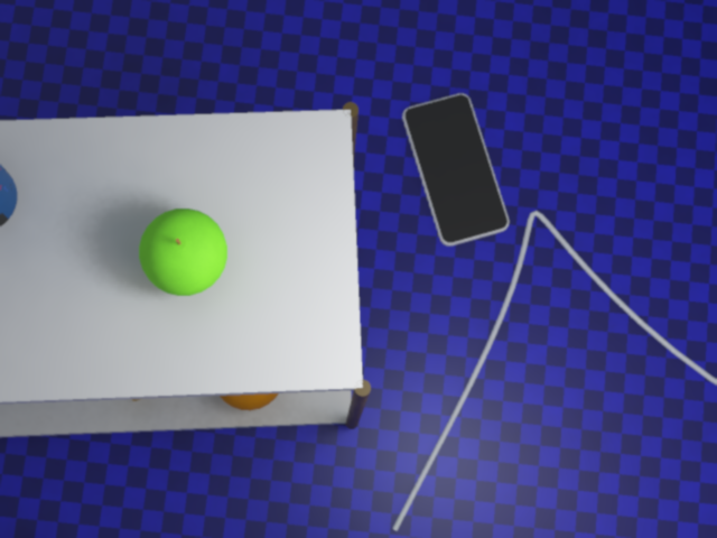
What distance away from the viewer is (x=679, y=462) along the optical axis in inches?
48.55

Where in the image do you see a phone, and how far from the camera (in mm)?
(455, 169), 1275 mm

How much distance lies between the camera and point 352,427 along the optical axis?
3.962 ft

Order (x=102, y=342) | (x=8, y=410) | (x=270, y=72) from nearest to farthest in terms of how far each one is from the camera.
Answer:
(x=102, y=342), (x=8, y=410), (x=270, y=72)

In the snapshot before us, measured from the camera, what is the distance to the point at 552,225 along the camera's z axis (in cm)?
127.1

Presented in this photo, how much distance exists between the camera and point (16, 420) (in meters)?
1.208

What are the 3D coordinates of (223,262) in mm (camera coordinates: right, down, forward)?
(-94, -4, 898)

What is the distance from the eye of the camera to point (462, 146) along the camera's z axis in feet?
4.198

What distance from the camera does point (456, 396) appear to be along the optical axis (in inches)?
48.79

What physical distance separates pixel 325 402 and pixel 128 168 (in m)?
0.366

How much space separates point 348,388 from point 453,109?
0.453 meters

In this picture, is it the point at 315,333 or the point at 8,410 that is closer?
the point at 315,333

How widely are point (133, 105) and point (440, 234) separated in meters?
0.331

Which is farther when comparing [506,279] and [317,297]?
[506,279]

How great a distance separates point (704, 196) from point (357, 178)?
345 mm

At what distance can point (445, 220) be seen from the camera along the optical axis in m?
1.264

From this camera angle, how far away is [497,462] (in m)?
1.228

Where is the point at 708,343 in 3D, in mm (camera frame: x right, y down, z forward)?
(340, 72, 1257)
